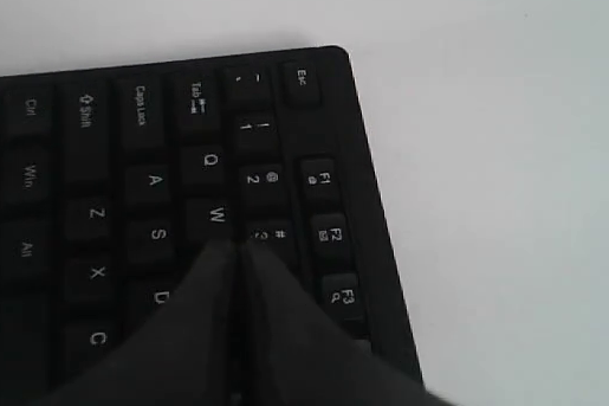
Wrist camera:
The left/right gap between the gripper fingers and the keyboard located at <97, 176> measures 44 mm left.
